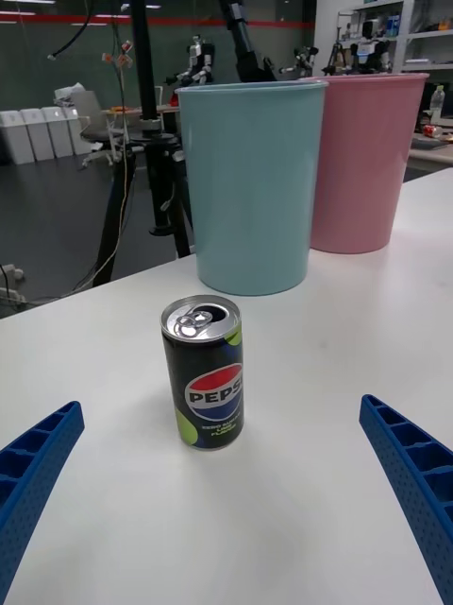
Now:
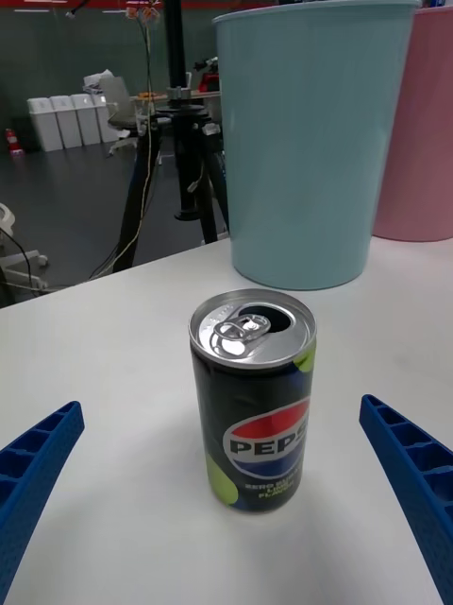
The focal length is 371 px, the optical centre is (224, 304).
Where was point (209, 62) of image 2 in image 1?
[179, 77]
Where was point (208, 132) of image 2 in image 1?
[177, 159]
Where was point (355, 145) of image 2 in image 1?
[285, 184]
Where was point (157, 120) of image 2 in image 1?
[131, 148]
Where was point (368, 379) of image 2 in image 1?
[297, 359]
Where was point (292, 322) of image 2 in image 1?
[226, 315]
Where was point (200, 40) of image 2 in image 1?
[170, 54]
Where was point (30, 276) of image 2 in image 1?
[8, 290]
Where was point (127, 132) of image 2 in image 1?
[100, 145]
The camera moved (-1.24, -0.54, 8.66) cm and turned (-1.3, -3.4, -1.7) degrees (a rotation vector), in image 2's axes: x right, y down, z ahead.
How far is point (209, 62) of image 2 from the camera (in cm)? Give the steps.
Match in image 1: (179, 77)
Lens distortion: small
Without the rotation = (179, 77) rotated by (1.3, 3.4, 1.7) degrees = (208, 65)
Disparity in y = 65 − 62 = 3 px, too small to triangulate
Estimated depth ≈ 533.3 cm
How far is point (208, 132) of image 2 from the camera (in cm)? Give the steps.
Match in image 1: (177, 159)
Lens distortion: small
Without the rotation = (177, 159) rotated by (1.3, 3.4, 1.7) degrees = (203, 149)
Disparity in y = 149 − 132 = 17 px
Pixels from centre = 149 − 304 = -155 px
Depth = (focal length × move down − pixels from centre × move ahead) ÷ disparity = (371 × (-0.54) − (-155) × 8.66) ÷ 17 = (-200.34 − (-1342.3)) ÷ 17 = 1141.96 ÷ 17 = 67.2 cm
